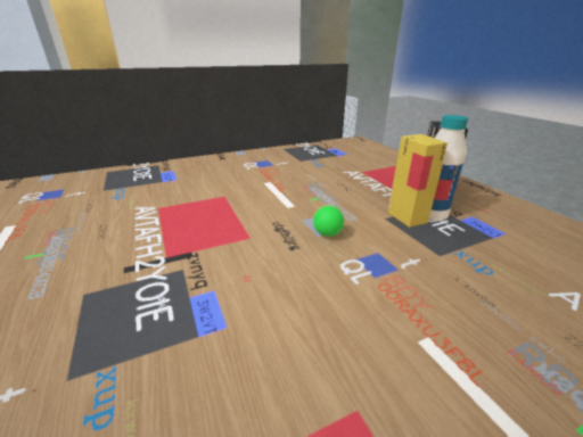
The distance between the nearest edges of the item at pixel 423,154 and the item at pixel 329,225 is 9.1 centimetres.
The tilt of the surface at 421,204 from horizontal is 90°.
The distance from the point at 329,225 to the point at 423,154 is 14.3 centimetres.
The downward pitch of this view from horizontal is 29°.
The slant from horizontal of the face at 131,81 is 90°.
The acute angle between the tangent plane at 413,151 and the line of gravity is 0°.
